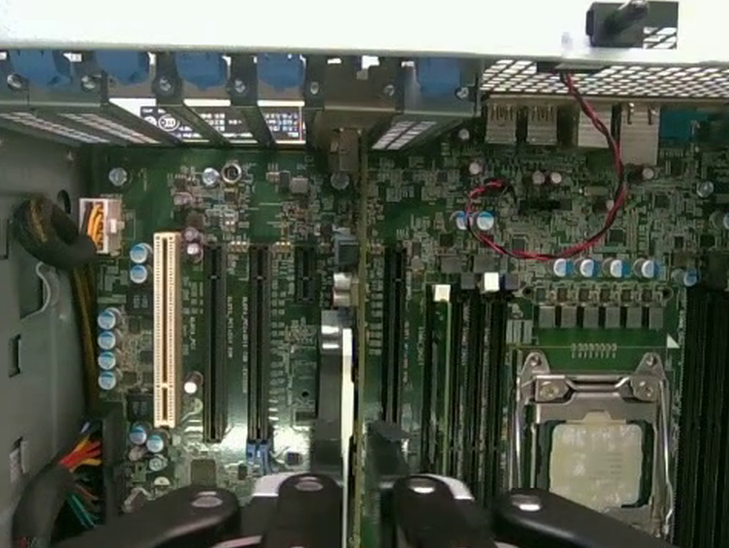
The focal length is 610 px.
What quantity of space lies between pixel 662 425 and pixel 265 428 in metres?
0.186

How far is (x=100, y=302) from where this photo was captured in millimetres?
268

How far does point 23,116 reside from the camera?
176 millimetres

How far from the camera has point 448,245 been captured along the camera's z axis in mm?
280

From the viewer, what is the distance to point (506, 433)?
0.955 ft

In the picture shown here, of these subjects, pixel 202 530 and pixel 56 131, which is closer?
pixel 202 530

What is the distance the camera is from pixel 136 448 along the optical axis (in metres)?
0.270

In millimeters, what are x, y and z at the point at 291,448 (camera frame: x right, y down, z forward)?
(-34, 81, 283)

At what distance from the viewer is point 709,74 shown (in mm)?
207

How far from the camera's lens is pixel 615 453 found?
0.291 meters

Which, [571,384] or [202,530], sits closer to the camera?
[202,530]

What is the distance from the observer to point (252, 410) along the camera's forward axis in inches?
10.85

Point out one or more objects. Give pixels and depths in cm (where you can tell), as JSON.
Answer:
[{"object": "motherboard", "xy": [528, 227], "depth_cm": 28.3}, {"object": "gpu", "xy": [336, 382]}]

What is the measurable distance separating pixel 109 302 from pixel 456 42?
20.6 cm

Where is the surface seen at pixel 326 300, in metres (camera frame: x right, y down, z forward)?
(-0.018, 0.012, 0.279)

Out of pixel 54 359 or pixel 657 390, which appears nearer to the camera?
pixel 54 359

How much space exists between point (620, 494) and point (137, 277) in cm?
24.5

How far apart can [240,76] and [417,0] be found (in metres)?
0.058
